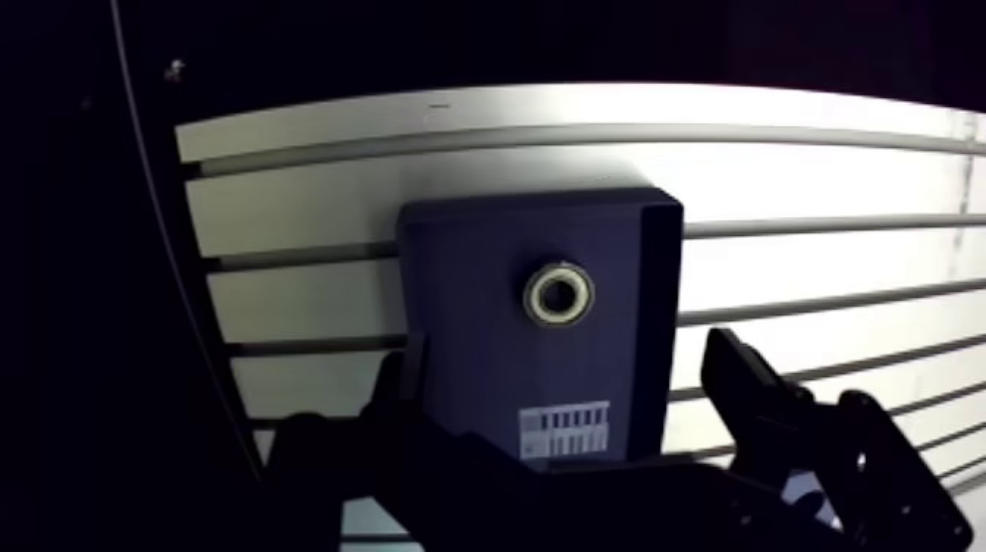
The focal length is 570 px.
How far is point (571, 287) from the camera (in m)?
0.27
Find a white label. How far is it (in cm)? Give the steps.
Position in the image: (562, 427)
Edges: (519, 435), (608, 426)
Apparent size = √((608 − 519)² + (435 − 426)²) = 89 px
True size ≈ 5.1 cm
Depth = focal length × true size / apparent size = 570 × 5.1 / 89 = 32.7 cm
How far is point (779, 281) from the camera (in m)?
0.28
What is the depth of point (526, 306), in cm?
26.4
